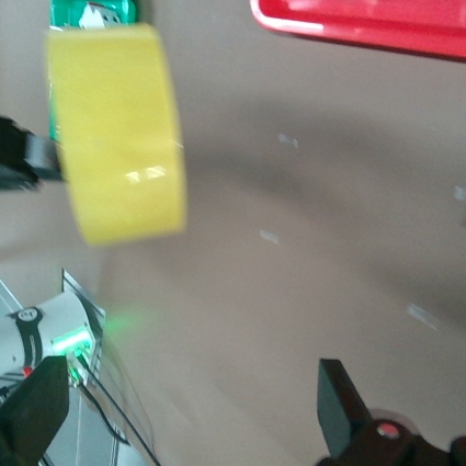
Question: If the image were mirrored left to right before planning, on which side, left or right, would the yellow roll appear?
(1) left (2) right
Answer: (2)

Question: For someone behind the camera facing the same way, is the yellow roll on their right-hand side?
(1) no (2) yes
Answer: (1)

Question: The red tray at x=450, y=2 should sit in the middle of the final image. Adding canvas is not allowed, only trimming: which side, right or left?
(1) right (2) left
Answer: (2)

